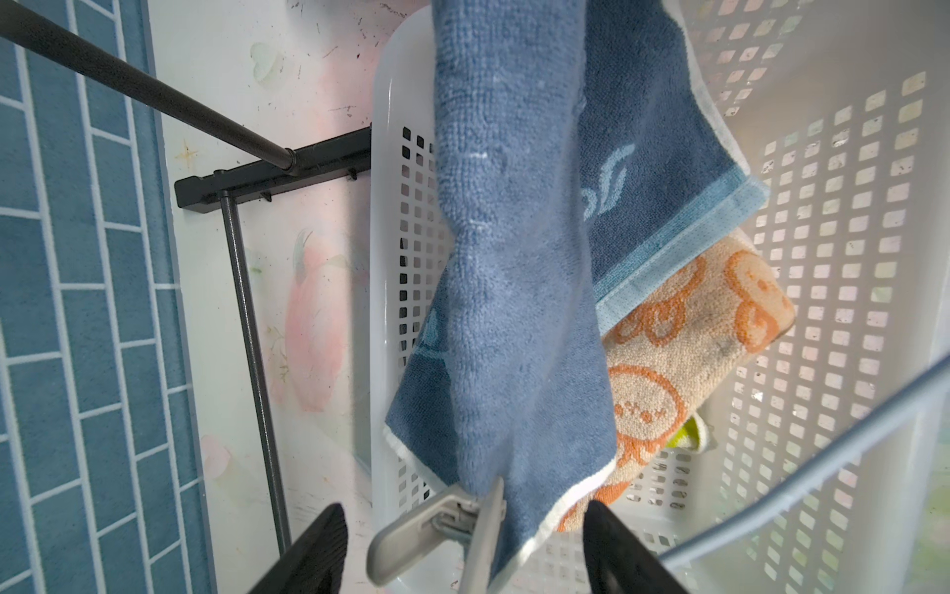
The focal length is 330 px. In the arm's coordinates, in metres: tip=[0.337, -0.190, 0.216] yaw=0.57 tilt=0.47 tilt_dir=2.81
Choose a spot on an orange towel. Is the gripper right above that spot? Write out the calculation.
Orange towel: pixel (669, 360)
Spot straight below the gripper: (534, 357)
Error right in the image ≈ 0.080 m
Error up in the image ≈ 0.020 m
Image right, in the arm's axes = (cos(yaw), sin(yaw)) = (cos(0.57), sin(0.57)) = (0.842, 0.540)
Image up, in the arm's axes = (-sin(yaw), cos(yaw)) = (-0.540, 0.842)
Move = error right × image right + error up × image up = 0.080 × (0.842, 0.540) + 0.020 × (-0.540, 0.842) = (0.057, 0.060) m
New position = tip + move = (0.337, -0.190) + (0.057, 0.060) = (0.394, -0.130) m
Length of the move = √(0.057² + 0.060²) = 0.083 m
Lined up (within 0.02 m)? 0.083 ≥ 0.02, so no
